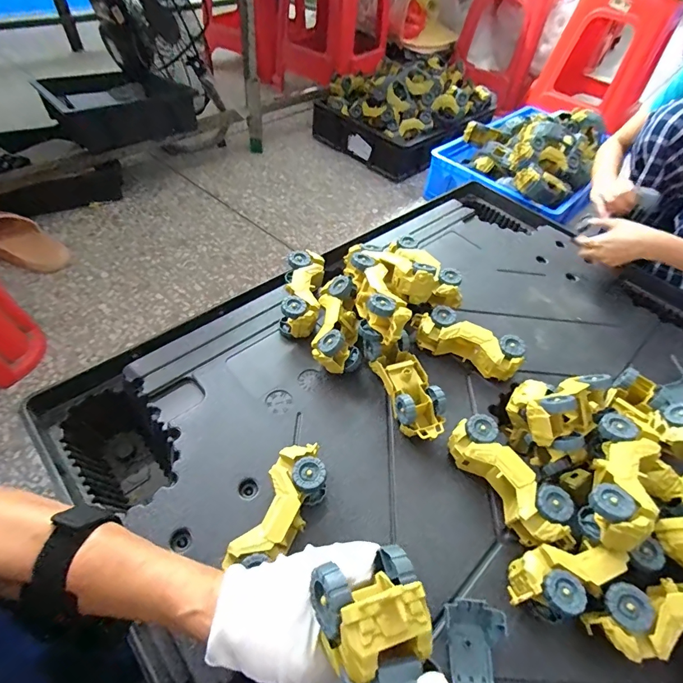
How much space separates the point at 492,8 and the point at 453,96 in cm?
62.3

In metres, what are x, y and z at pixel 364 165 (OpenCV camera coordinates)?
(0.074, -0.575, 1.279)

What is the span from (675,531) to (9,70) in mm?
2800

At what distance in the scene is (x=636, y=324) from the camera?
73.0 cm

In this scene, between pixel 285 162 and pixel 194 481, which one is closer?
pixel 194 481

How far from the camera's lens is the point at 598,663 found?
1.312 feet

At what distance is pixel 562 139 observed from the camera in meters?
1.008

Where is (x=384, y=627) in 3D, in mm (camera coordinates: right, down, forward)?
(24, 158, 217)

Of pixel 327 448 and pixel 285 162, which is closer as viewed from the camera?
pixel 327 448

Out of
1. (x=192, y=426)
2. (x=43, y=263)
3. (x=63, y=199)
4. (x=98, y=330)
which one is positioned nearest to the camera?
(x=192, y=426)

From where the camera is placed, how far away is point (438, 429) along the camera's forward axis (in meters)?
0.514

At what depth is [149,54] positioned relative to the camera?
1.200 meters

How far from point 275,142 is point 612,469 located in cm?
133.3

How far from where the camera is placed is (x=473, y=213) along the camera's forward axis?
0.913 m

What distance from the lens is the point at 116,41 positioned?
1.157 m

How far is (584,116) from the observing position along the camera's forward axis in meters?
1.066

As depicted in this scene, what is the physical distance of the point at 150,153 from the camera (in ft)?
3.850

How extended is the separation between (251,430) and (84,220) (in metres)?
0.887

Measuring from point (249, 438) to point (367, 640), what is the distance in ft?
1.129

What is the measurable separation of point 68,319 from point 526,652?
0.927 m

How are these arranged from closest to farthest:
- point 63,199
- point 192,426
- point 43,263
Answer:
1. point 192,426
2. point 43,263
3. point 63,199

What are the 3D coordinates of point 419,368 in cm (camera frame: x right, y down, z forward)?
(11.2, 3.8, 56.1)
